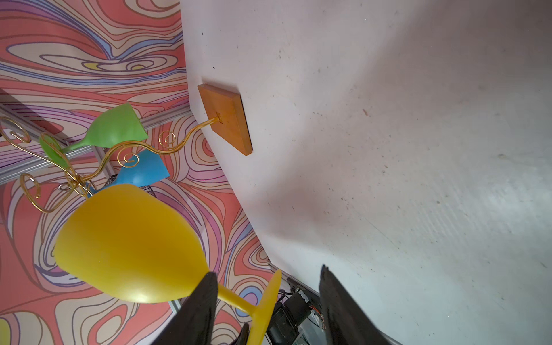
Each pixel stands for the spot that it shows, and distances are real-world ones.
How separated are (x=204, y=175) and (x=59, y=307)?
605 millimetres

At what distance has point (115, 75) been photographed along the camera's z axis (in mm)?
559

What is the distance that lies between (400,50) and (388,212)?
13.9 centimetres

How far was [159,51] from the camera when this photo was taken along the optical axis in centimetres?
56.1

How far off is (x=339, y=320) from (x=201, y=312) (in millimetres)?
51

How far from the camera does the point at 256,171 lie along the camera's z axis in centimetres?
47.5

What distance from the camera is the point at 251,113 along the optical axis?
0.362m

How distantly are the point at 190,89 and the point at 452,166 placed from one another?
2.382ft

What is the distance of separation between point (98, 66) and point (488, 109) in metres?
0.734

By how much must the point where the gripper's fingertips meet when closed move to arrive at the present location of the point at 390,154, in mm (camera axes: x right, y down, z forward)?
(112, -65, 74)

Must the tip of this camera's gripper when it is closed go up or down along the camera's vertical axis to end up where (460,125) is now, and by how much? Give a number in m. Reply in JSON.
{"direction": "up", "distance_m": 0.078}

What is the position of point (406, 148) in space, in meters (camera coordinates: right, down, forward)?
(0.115, -0.018, 0.156)

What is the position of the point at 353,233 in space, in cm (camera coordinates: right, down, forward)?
(12.0, 7.8, 26.0)

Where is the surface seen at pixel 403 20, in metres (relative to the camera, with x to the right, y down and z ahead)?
(0.089, -0.091, 0.124)

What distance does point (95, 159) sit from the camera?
734 millimetres

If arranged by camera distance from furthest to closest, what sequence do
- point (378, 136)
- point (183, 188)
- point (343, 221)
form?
point (183, 188)
point (343, 221)
point (378, 136)

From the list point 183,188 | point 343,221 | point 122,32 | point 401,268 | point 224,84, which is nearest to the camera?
point 401,268

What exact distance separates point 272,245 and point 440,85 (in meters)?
0.614

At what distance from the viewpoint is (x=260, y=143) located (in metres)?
0.382

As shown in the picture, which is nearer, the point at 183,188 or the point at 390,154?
the point at 390,154

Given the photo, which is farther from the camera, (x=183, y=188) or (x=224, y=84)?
(x=183, y=188)

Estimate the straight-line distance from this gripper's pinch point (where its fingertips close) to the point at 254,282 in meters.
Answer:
0.826

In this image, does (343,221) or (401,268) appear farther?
(343,221)

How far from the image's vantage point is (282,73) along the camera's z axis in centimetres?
24.3

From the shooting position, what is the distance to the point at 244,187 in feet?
2.082

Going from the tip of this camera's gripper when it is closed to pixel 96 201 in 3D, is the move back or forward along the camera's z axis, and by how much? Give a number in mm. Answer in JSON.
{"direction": "forward", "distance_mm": 60}

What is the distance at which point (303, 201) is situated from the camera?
34.0 cm
